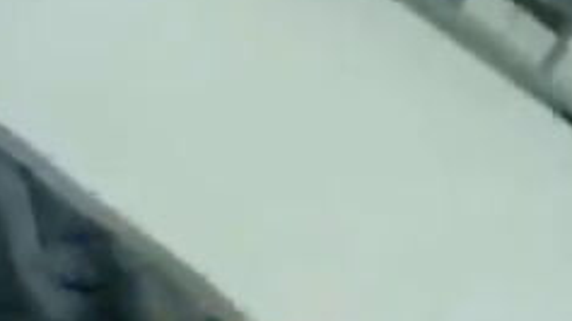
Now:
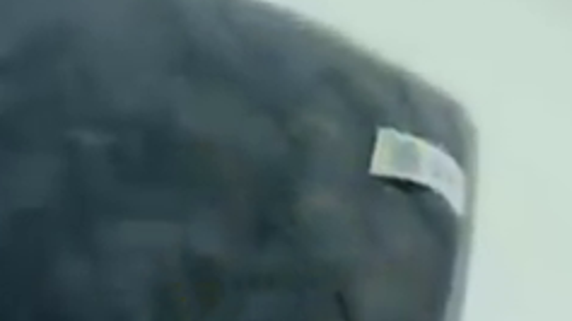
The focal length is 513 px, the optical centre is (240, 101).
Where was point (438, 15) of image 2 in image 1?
[256, 109]
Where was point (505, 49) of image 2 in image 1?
[364, 172]
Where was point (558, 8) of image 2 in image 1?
[448, 101]
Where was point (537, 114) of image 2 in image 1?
[403, 306]
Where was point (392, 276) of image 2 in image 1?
out of view
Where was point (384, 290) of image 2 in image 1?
out of view
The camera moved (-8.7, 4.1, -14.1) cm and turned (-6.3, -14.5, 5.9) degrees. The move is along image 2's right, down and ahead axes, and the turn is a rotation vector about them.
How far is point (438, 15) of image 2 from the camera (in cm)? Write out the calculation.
Match in image 1: (256, 109)
Lens distortion: too large to triangulate
Depth by eye ≈ 37.8 cm
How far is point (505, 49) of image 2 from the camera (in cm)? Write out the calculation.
Match in image 1: (364, 172)
Lens distortion: too large to triangulate
Depth by eye ≈ 36.6 cm
